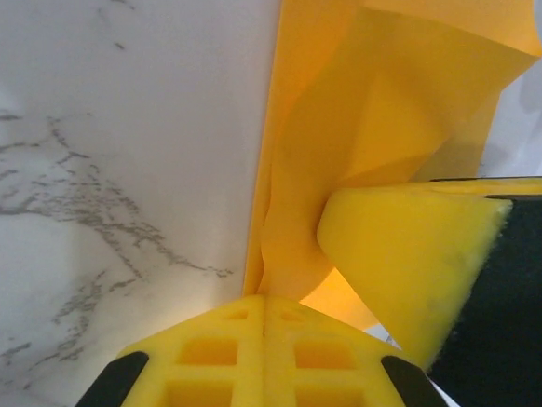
(1) Depth-wise, which is further back, the spot at <449, 343> or the spot at <377, 140>?
Solution: the spot at <377, 140>
(2) How far back from the lens is the spot at <267, 197>? Give it in millimetres.
Solution: 83 millimeters
(3) Give the depth of the spot at <357, 248> relative to the camera. Give it in millimetres.
Solution: 82 millimeters
(4) How far is the spot at <193, 318> from me, looking through this camera? Give it in millimetres.
Solution: 77 millimeters
(5) distance from camera to the spot at <387, 265>? Give it in millimetres.
Solution: 75 millimeters
(6) Say the depth of the spot at <165, 273>. Give it in millimetres.
Solution: 74 millimeters
(7) Using depth, how far is the spot at <267, 197> from the spot at <387, 265>? Give it in millimetres.
Solution: 29 millimeters
